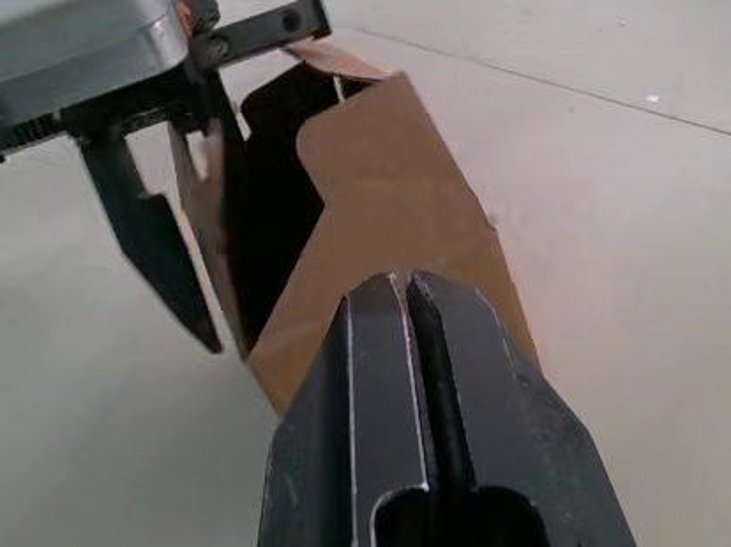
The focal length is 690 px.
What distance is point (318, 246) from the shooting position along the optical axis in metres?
0.138

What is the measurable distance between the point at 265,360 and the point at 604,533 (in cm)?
8.7

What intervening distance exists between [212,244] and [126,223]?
0.026 m

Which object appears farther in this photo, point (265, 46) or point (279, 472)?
point (265, 46)

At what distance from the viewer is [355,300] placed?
3.15 inches

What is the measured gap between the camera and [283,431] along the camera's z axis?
0.069 m

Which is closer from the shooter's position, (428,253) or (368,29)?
(428,253)

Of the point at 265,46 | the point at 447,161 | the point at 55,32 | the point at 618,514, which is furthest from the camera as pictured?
the point at 265,46

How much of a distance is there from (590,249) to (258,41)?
0.140 meters

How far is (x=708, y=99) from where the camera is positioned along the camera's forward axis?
296mm

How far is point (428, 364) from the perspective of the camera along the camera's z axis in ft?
0.243

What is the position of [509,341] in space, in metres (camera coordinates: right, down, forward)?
(0.016, 0.007, 0.077)

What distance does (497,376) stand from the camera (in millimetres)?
70

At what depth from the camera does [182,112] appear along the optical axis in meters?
0.193

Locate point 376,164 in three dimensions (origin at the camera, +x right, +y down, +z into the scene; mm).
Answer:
(2, -22, 140)

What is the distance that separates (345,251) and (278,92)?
9.1 centimetres

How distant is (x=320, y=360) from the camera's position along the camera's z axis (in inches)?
2.93

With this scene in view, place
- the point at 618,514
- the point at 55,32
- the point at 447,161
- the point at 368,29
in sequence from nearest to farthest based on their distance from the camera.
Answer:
the point at 618,514 → the point at 55,32 → the point at 447,161 → the point at 368,29

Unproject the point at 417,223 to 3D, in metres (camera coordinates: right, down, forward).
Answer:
(0.011, -0.010, 0.142)

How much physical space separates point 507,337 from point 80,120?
149 mm

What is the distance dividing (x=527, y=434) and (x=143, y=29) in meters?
0.095

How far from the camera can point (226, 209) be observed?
19.7 centimetres

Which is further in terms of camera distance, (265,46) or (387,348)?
(265,46)
